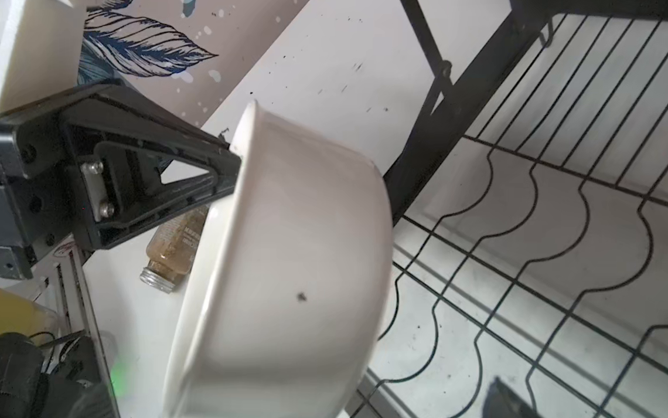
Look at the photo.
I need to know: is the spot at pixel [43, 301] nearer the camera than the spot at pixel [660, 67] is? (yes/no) no
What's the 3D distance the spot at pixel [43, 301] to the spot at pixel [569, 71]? My estimate is 30.6 in.
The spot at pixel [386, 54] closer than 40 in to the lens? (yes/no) yes
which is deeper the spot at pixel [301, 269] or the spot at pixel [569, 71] The spot at pixel [569, 71] sits farther back.
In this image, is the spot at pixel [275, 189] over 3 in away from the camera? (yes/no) yes
